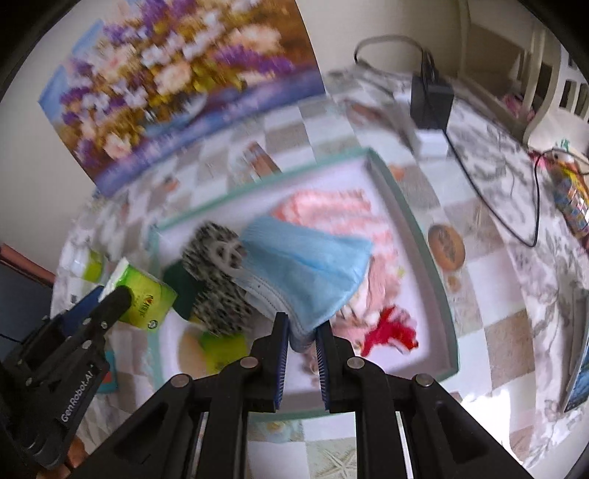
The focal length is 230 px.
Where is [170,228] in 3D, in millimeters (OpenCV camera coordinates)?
(-173, -42, 270)

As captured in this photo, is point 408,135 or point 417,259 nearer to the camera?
point 417,259

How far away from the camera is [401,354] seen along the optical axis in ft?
0.555

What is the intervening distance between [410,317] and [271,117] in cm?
36.3

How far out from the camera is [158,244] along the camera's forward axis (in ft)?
0.873

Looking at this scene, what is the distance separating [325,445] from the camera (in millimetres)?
155

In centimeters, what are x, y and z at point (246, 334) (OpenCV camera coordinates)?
(-5.1, 7.3, 20.9)

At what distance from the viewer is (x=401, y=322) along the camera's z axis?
16.1cm

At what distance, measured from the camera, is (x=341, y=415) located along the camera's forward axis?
0.540 feet

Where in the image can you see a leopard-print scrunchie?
(217,280)

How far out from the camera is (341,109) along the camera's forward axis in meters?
0.296

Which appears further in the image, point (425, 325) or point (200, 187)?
point (200, 187)

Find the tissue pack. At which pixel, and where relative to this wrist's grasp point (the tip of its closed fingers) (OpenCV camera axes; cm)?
(145, 295), offset (-12.7, -0.7, 2.5)

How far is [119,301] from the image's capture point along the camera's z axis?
0.123 meters

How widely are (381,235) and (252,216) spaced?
0.149 meters

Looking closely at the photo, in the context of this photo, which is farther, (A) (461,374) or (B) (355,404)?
(A) (461,374)

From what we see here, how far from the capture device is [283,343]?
9.3 cm

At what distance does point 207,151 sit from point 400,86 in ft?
1.237

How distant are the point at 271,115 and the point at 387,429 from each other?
42.0cm

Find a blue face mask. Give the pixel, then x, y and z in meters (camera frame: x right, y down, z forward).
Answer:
[306, 265], at (0.004, 0.003, 0.124)
